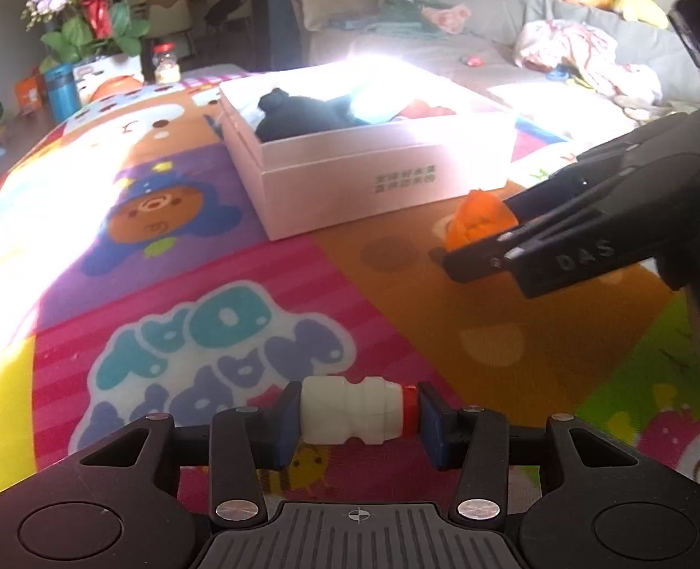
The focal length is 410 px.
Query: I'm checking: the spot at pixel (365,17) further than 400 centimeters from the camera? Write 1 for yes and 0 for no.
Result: 0
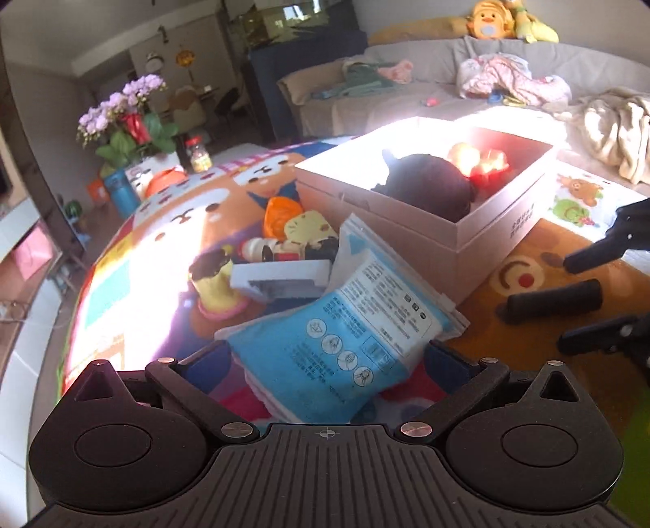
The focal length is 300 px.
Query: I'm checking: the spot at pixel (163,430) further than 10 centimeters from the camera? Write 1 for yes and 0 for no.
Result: 0
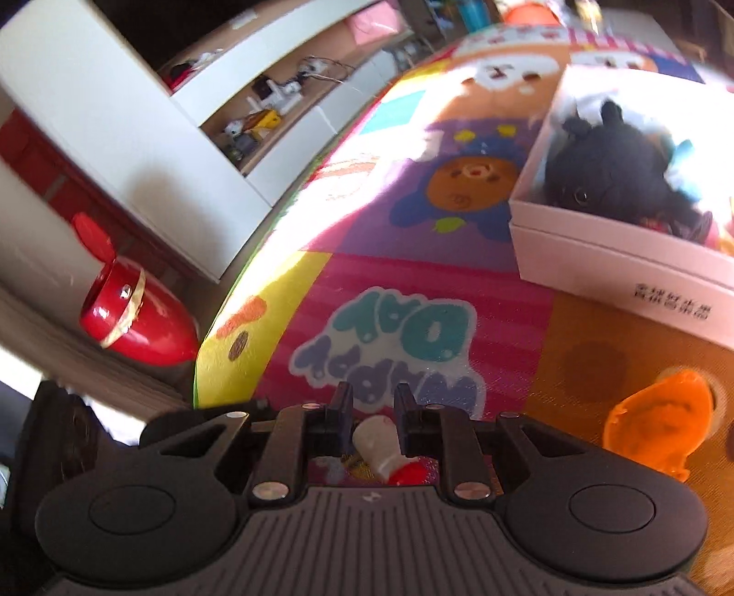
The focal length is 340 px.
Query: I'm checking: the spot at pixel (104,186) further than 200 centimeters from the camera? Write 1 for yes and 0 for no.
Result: 0
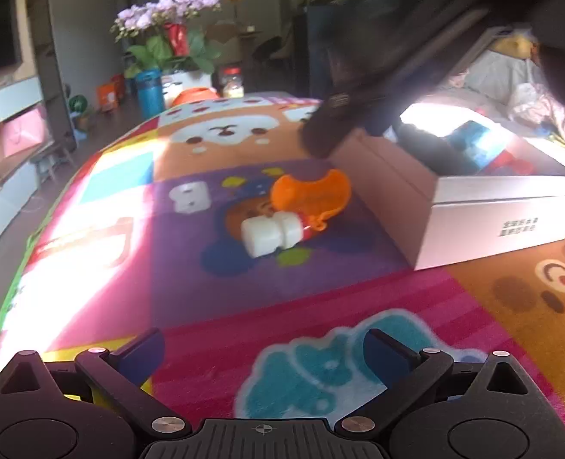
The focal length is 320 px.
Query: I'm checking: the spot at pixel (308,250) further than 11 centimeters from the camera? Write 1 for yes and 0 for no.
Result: 1
